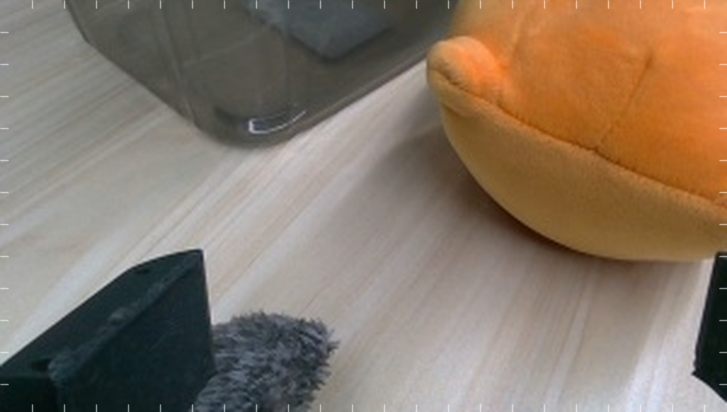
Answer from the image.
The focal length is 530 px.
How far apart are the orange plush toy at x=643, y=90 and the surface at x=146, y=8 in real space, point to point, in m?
0.163

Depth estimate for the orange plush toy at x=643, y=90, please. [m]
0.129

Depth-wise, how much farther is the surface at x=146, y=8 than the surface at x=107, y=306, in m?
0.118

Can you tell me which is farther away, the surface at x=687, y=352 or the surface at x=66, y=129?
surface at x=66, y=129

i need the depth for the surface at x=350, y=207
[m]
0.201

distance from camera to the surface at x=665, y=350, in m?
0.167

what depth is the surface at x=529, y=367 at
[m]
0.161

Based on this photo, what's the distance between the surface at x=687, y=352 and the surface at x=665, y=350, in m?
0.008

